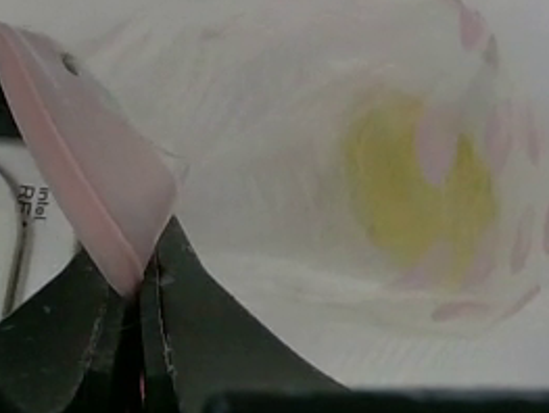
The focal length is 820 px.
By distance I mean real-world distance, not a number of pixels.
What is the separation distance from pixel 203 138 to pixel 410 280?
0.12m

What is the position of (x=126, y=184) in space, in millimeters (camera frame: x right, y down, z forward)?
(-25, -4, 138)

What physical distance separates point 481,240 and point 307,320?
9.2 centimetres

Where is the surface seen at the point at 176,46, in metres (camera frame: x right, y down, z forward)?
(-0.051, -0.083, 0.418)

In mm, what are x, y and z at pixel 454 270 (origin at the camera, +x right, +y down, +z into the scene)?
(85, 29, 419)

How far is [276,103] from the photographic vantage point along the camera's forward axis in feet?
1.38

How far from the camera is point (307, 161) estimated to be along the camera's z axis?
16.51 inches

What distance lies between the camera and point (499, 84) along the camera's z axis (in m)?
0.42

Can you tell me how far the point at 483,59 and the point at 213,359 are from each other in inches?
14.51

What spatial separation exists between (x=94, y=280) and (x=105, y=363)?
26mm

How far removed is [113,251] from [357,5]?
334mm

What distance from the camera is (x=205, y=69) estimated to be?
16.54 inches

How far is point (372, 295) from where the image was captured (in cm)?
42.0

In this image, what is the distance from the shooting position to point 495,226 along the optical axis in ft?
1.37

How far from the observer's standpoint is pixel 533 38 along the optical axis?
426mm

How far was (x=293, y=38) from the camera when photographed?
422 mm

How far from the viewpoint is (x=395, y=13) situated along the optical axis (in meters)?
0.42

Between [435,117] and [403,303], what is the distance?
0.09m
